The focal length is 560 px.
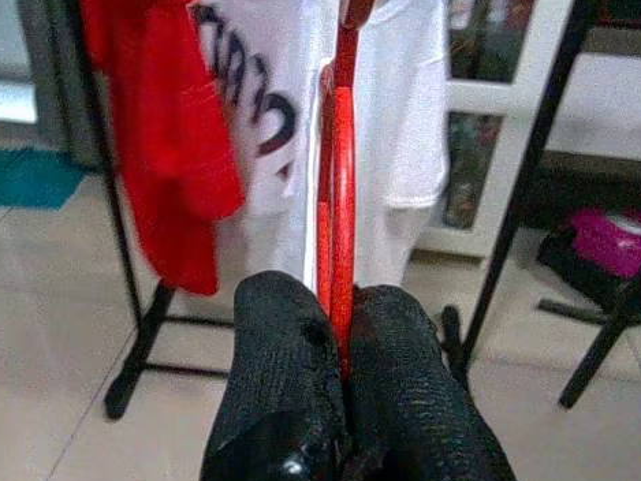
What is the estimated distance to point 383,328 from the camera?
0.256 feet

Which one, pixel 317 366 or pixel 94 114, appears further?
pixel 94 114

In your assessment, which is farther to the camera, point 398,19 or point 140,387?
point 140,387

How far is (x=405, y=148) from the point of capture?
25.81 inches

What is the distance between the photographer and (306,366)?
67mm

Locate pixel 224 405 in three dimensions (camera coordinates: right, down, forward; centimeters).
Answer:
(-1.1, 1.9, 6.4)

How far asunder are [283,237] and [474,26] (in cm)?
60.1

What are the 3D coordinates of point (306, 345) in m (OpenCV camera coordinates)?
(-0.002, 0.013, 0.071)

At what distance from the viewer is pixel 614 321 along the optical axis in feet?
3.032

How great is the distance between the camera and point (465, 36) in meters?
1.086

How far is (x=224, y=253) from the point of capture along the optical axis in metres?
0.893

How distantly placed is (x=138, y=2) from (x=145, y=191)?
279 mm

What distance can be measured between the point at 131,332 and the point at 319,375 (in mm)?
1142

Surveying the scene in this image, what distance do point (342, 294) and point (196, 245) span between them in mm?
792

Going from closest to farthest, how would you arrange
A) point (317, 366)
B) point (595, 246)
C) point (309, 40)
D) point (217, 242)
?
1. point (317, 366)
2. point (309, 40)
3. point (217, 242)
4. point (595, 246)

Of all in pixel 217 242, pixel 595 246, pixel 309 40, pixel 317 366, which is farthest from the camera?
pixel 595 246

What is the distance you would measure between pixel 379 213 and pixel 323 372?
0.672 metres

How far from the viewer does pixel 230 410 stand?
6.3 cm

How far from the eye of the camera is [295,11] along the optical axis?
0.596 metres

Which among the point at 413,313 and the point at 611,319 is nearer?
the point at 413,313

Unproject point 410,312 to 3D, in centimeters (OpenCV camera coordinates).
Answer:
(1.3, 1.1, 8.4)

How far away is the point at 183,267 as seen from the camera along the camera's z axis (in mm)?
907
